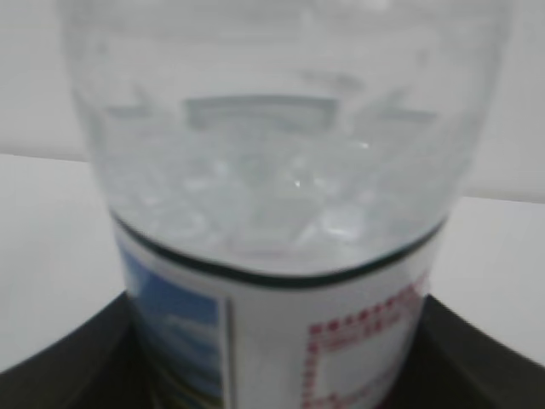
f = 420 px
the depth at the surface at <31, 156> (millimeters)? 596 mm
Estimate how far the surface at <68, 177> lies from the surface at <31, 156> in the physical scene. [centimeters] 10.1 cm
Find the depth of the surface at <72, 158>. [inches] 22.7 in
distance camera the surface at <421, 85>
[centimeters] 38.0 cm
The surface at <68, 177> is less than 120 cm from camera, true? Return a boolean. True
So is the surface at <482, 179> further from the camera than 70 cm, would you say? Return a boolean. False
